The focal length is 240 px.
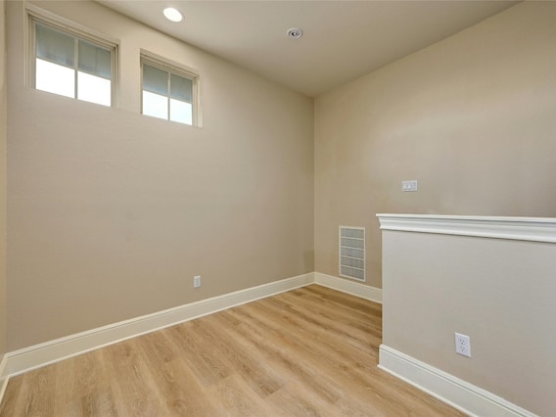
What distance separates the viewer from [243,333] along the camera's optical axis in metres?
2.22

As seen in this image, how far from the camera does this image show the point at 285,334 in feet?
7.21

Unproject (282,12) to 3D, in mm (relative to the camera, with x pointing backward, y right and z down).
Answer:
(-2099, 41, -1726)

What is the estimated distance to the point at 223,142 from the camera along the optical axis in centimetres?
278

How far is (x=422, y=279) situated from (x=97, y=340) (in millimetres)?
2543

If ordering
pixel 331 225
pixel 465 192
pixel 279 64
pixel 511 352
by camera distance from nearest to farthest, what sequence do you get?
pixel 511 352 → pixel 465 192 → pixel 279 64 → pixel 331 225

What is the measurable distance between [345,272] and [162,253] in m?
2.33

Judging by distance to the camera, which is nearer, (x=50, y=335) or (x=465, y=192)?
(x=50, y=335)

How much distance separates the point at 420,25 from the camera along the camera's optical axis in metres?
2.25

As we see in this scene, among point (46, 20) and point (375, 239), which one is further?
point (375, 239)

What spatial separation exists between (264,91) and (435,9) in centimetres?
193

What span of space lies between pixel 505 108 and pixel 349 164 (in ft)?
5.28

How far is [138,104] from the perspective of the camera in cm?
223

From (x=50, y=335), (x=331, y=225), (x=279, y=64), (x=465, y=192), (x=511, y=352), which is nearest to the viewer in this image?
(x=511, y=352)

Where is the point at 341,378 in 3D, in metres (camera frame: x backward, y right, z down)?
(-1.61, 0.43, 1.15)

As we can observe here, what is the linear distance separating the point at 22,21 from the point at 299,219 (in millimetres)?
3207

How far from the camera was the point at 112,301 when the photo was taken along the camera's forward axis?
208 centimetres

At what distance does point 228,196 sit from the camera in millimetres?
2829

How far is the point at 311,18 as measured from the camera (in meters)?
2.17

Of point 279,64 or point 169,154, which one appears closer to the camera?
point 169,154

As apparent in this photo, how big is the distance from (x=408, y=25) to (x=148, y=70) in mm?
2565

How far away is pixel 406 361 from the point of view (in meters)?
1.58

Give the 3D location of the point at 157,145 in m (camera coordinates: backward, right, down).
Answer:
(-2.33, -1.16, -0.61)
